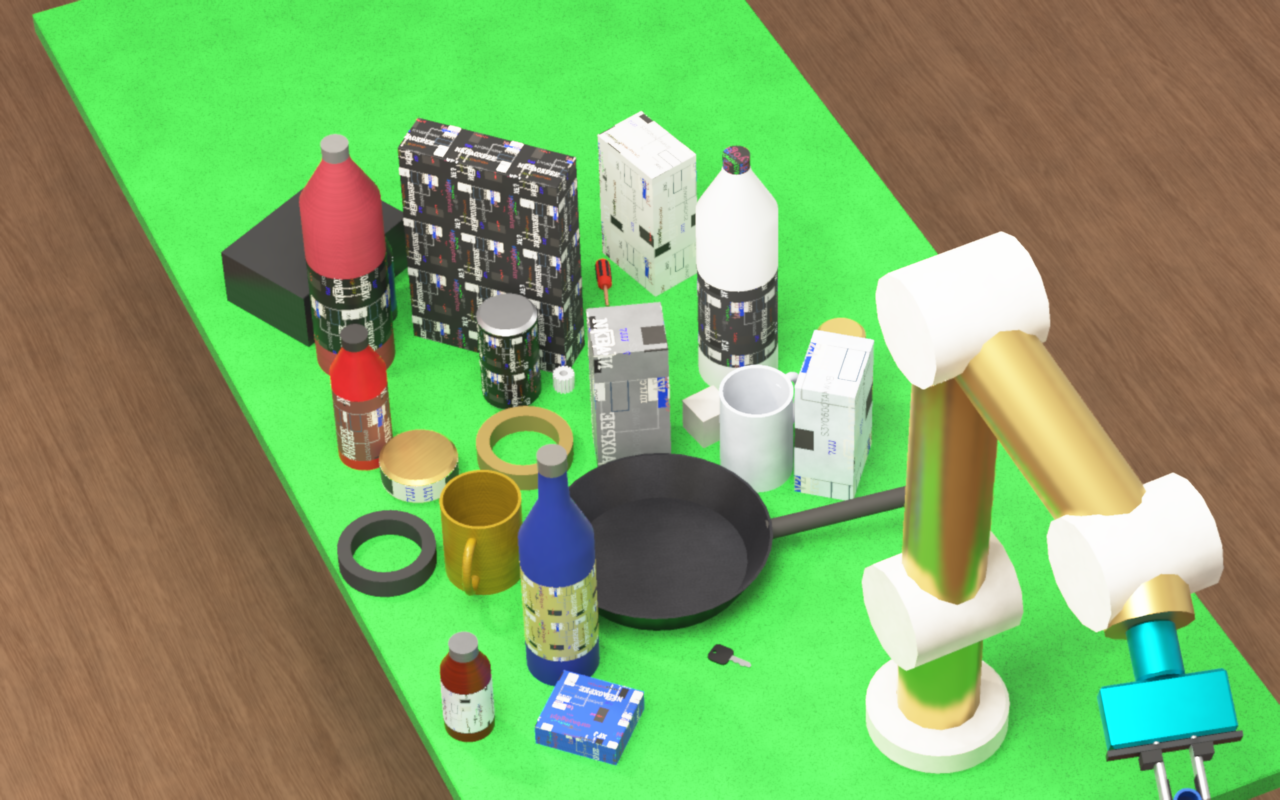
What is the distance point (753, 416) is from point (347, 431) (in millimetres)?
442

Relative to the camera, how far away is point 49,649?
17.165 ft

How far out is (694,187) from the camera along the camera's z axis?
441.4cm

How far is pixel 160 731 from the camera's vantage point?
5.12m

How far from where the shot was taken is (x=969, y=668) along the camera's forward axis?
3918mm

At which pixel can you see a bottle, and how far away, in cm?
(466, 690), 396.0 cm

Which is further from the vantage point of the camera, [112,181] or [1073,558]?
[112,181]

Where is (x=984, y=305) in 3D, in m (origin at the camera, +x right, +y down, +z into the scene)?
(0.309, -0.085, 3.551)

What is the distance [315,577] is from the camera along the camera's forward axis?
17.431 ft

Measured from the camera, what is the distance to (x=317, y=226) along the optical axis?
4240mm

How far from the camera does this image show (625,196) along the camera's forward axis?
442.5 cm

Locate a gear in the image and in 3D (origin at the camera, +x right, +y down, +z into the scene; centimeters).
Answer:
[563, 379], at (-8.4, -2.3, 435.9)

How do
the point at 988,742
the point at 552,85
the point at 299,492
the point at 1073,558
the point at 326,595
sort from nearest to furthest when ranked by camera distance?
the point at 1073,558 < the point at 988,742 < the point at 299,492 < the point at 552,85 < the point at 326,595

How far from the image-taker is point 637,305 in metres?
4.20

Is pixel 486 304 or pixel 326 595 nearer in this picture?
pixel 486 304

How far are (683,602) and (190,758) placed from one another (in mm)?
1164

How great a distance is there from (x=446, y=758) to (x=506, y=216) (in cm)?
61.6

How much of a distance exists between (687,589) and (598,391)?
0.755ft

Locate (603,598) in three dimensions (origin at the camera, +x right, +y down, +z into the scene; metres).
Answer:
(-0.038, 0.208, 4.147)
